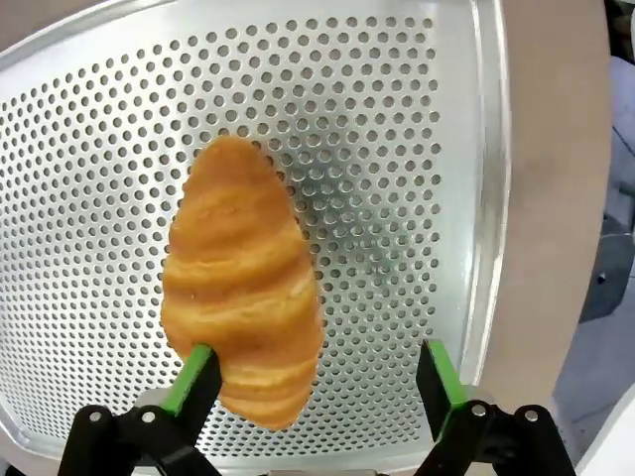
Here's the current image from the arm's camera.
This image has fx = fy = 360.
(1) Camera-to-croissant range (cm)? Just the number.
Solution: 12.3
(2) Hey, how wide's the croissant (cm)? Just the number.
Solution: 6.1
(3) What distance separates the perforated metal tray from the camera (cm)? Just the number.
Solution: 14.1
(4) In three-dimensional space, how far apart are the croissant near (241,290) and the perforated metal tray near (373,99) (cm)? Just the number.
Solution: 9.3
